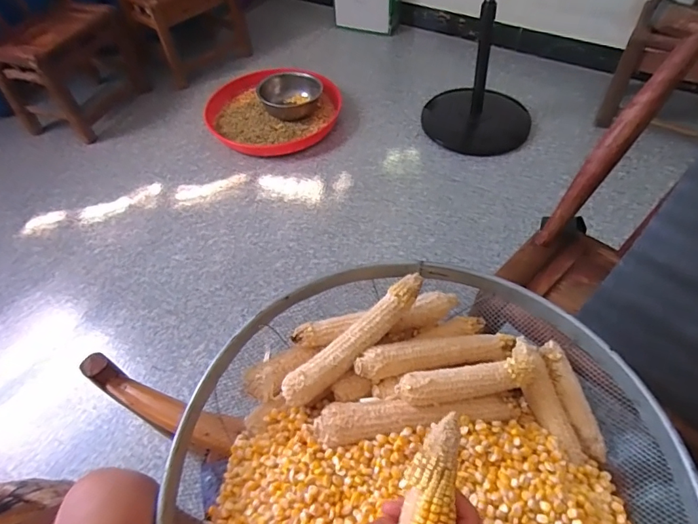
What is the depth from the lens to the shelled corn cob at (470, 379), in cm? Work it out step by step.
Edges: (395, 393), (528, 374)
Real size across the line of sight ≈ 14.7 cm
Size in the image = √((528 − 395)² + (393 − 374)²) = 134 px
Focal length ≈ 450 px
Depth = focal length × real size ÷ size in the image = 450 × 14.7 ÷ 134 = 49.4 cm
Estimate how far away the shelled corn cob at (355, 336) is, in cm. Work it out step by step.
Edges: (284, 401), (422, 283)
Real size across the line of sight ≈ 21.5 cm
Size in the image = √((422 − 284)² + (401 − 283)²) = 182 px
Depth = focal length × real size ÷ size in the image = 450 × 21.5 ÷ 182 = 53.2 cm
